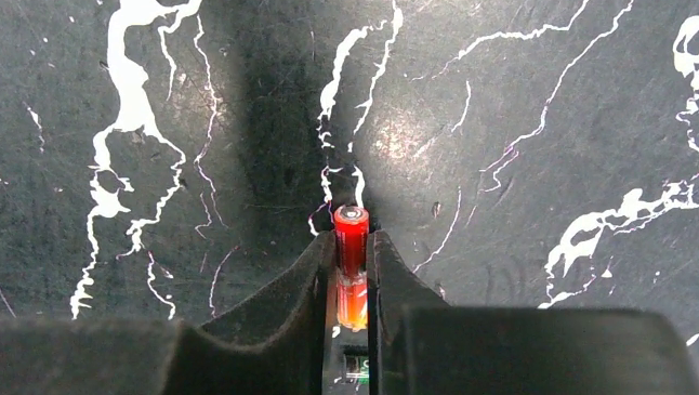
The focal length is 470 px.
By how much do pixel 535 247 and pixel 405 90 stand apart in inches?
3.01

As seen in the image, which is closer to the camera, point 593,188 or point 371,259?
point 371,259

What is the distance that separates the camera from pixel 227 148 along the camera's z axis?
135mm

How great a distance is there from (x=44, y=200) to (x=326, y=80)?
0.09 metres

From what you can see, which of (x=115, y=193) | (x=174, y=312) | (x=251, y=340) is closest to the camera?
(x=251, y=340)

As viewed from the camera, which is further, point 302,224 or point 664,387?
point 302,224

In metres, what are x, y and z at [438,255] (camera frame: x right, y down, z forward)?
(0.031, 0.020, 0.161)

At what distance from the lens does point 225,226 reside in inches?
5.77

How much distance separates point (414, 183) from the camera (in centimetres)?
14.6

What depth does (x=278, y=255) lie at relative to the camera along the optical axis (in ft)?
0.51

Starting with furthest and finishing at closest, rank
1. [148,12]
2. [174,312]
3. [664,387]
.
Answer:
[174,312]
[148,12]
[664,387]

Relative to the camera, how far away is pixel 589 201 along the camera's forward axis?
0.514 ft

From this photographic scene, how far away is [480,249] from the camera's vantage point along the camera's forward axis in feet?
0.53

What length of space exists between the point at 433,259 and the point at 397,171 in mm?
37

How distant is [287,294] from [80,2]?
3.40 inches

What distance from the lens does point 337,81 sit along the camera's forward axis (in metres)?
0.13

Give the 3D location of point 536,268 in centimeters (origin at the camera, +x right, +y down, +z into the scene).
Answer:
(6.8, 2.6, 16.9)

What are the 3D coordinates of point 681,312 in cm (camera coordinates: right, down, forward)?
(13.9, 4.8, 18.9)

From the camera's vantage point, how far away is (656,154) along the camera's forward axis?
150 millimetres

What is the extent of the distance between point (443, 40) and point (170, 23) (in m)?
0.07

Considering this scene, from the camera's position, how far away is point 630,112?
14.2cm

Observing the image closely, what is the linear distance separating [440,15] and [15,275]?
14.7 centimetres

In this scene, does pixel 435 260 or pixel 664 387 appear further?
pixel 435 260
